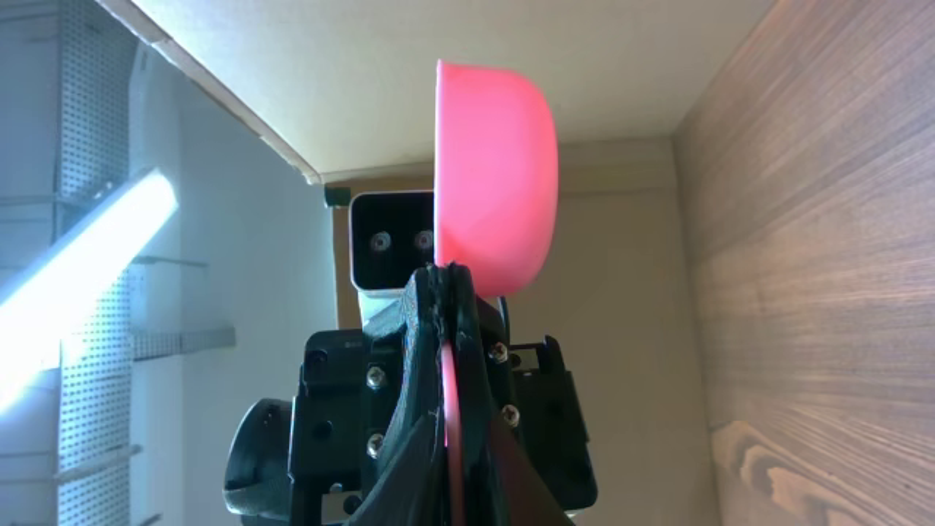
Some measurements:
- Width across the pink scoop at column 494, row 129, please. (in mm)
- 31 millimeters
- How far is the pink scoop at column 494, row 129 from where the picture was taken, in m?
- 0.121 meters
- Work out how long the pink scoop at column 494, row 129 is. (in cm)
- 6.2 centimeters
